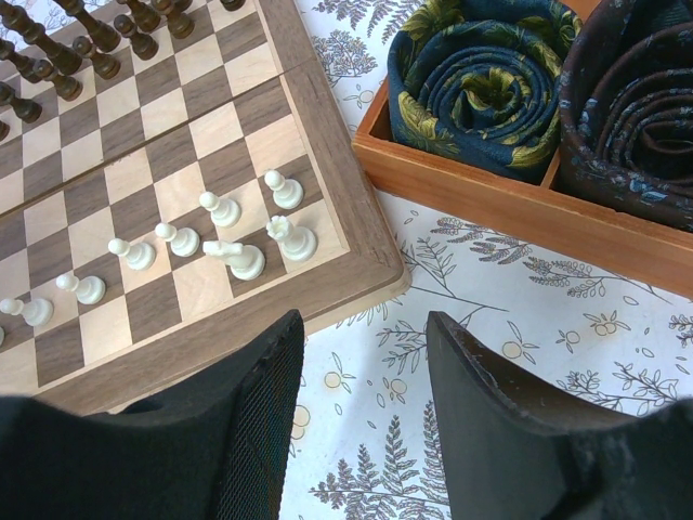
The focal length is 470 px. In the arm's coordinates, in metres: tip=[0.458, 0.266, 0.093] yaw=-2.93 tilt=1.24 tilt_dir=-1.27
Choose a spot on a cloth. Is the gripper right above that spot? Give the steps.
Cloth: pixel (476, 49)
Where the gripper would land: (414, 362)
Error right in the picture: about 0.045 m
Error up in the picture: about 0.139 m
Picture right, in the arm's axes = (cos(yaw), sin(yaw)) = (cos(-2.93), sin(-2.93)) = (-0.978, -0.210)
Picture up, in the arm's axes = (-sin(yaw), cos(yaw)) = (0.210, -0.978)
Move = error right * picture right + error up * picture up = 0.045 * (-0.978, -0.210) + 0.139 * (0.210, -0.978) = (-0.015, -0.145) m
Goal = tip + move = (0.458, 0.266) + (-0.015, -0.145) = (0.443, 0.121) m
Distance to move = sqrt((-0.015)^2 + (-0.145)^2) = 0.146 m
Lined up (within 0.02 m)? 0.146 >= 0.02, so no
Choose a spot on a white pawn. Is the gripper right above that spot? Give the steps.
White pawn: pixel (285, 186)
Where the gripper would land: (414, 362)
Error right in the picture: about -0.056 m
Error up in the picture: about 0.086 m
Picture right, in the arm's axes = (cos(yaw), sin(yaw)) = (cos(-2.93), sin(-2.93)) = (-0.978, -0.210)
Picture up, in the arm's axes = (-sin(yaw), cos(yaw)) = (0.210, -0.978)
Move = error right * picture right + error up * picture up = -0.056 * (-0.978, -0.210) + 0.086 * (0.210, -0.978) = (0.073, -0.072) m
Goal = tip + move = (0.458, 0.266) + (0.073, -0.072) = (0.531, 0.194) m
Distance to move = sqrt(0.073^2 + (-0.072)^2) = 0.103 m
Lined up (within 0.02 m)? 0.103 >= 0.02, so no
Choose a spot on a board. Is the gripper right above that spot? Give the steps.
Board: pixel (209, 114)
Where the gripper would land: (414, 362)
Error right in the picture: about -0.112 m
Error up in the picture: about 0.147 m
Picture right, in the arm's axes = (cos(yaw), sin(yaw)) = (cos(-2.93), sin(-2.93)) = (-0.978, -0.210)
Picture up, in the arm's axes = (-sin(yaw), cos(yaw)) = (0.210, -0.978)
Move = error right * picture right + error up * picture up = -0.112 * (-0.978, -0.210) + 0.147 * (0.210, -0.978) = (0.140, -0.120) m
Goal = tip + move = (0.458, 0.266) + (0.140, -0.120) = (0.598, 0.146) m
Distance to move = sqrt(0.140^2 + (-0.120)^2) = 0.184 m
Lined up (within 0.02 m)? 0.184 >= 0.02, so no
